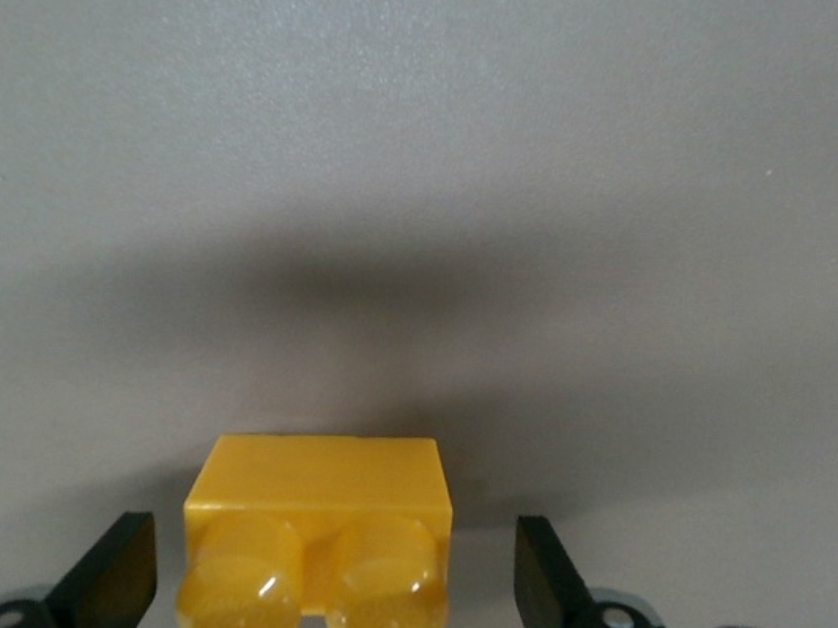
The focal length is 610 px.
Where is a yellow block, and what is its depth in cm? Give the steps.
Pixel: (331, 526)
Edges: (187, 546), (447, 551)
Span in pixels = sqrt((447 - 187)^2 + (551 - 546)^2) = 260 px
Real span: about 6.1 cm
Distance from the camera = focal length * real span / span in pixels = 610 * 6.1 / 260 = 14.3 cm
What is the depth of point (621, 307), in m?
0.170
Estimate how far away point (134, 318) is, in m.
0.166
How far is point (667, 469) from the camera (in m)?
0.182
